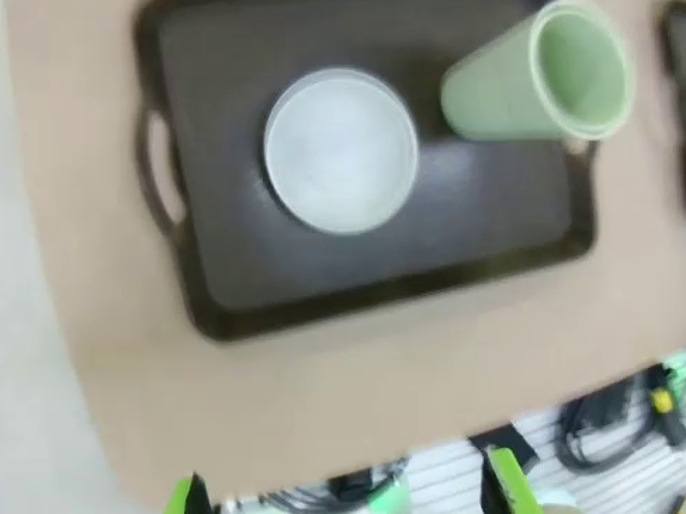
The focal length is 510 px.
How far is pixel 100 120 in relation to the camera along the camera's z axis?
1.194 ft

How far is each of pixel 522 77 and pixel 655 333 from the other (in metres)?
0.517

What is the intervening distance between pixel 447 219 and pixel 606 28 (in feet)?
0.764

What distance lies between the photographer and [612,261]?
0.578 meters

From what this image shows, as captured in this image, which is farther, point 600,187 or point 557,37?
point 600,187

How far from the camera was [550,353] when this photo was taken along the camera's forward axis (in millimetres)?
561

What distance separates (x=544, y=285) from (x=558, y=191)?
10.5cm

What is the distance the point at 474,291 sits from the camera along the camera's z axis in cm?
50.7

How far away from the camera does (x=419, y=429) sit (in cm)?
51.0

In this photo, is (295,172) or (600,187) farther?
(600,187)

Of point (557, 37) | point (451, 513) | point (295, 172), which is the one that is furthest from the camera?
point (451, 513)

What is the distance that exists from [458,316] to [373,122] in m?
0.213

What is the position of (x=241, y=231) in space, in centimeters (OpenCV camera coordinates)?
(-8.4, -2.2, 41.6)

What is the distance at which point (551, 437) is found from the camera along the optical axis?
2.421ft

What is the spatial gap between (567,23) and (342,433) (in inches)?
16.14

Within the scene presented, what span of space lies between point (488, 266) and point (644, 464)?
0.666 metres

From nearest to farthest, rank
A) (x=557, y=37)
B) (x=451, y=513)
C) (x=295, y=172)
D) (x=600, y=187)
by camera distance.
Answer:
(x=557, y=37) → (x=295, y=172) → (x=600, y=187) → (x=451, y=513)

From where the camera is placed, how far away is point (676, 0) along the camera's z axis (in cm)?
57.6

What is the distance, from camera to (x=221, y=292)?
416 millimetres

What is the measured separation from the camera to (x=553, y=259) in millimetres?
530

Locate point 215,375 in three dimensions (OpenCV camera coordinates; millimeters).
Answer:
(-111, 103, 427)

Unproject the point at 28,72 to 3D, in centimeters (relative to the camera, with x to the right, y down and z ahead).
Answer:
(-24.7, -15.3, 33.6)

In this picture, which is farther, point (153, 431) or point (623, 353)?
point (623, 353)
